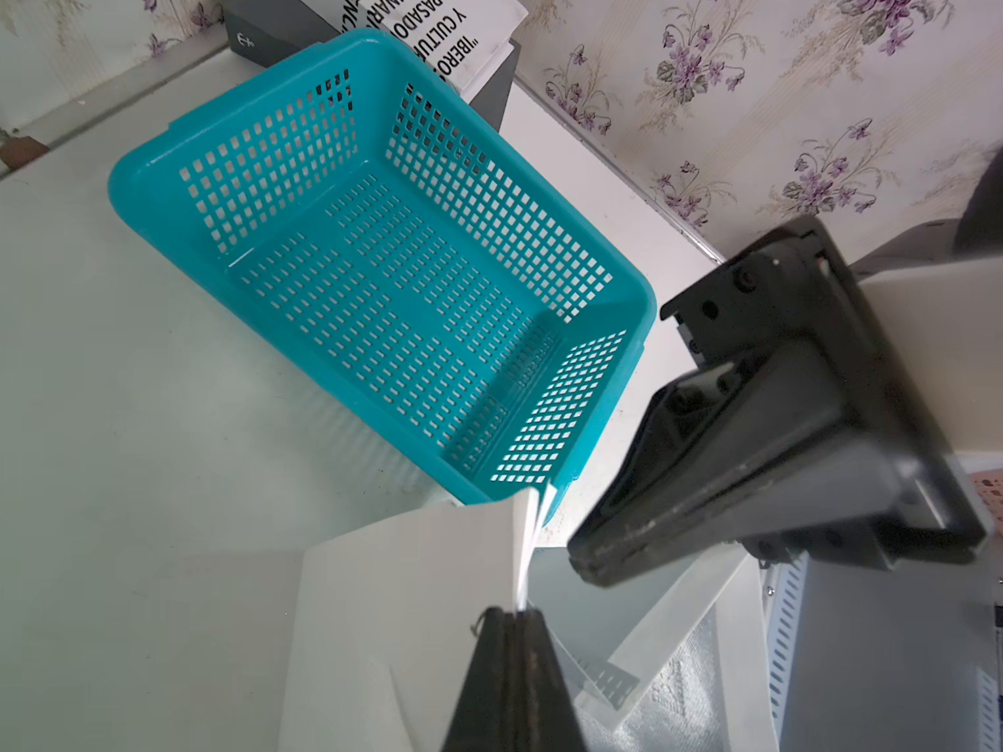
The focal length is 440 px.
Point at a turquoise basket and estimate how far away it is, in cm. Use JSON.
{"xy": [335, 197], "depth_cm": 43.4}
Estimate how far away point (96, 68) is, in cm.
39.1
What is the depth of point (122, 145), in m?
0.37
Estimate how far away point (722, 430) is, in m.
0.12
